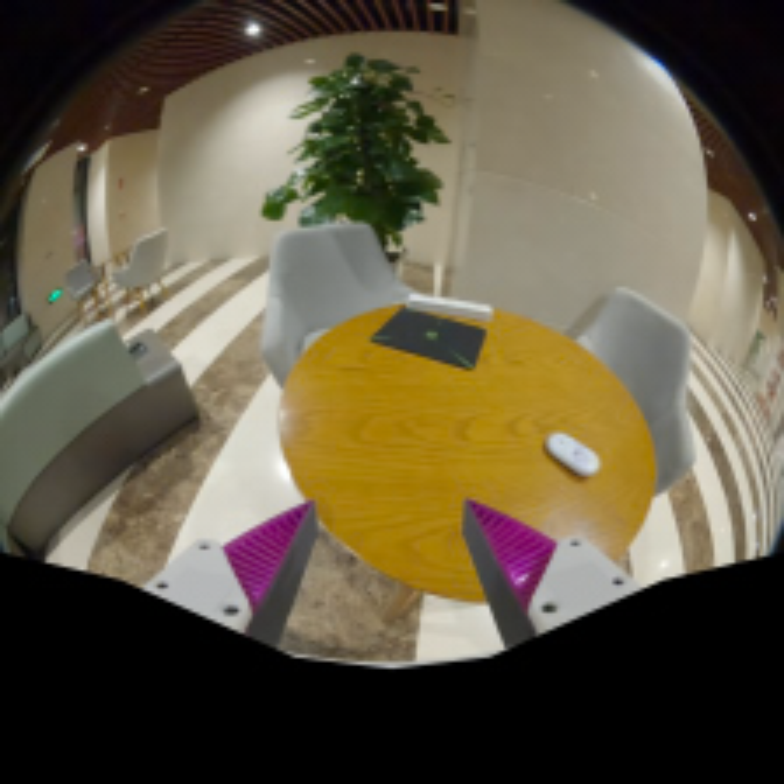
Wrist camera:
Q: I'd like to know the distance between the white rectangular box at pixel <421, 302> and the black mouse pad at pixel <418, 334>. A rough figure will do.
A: 0.14 meters
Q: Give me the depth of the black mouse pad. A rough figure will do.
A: 0.74 meters
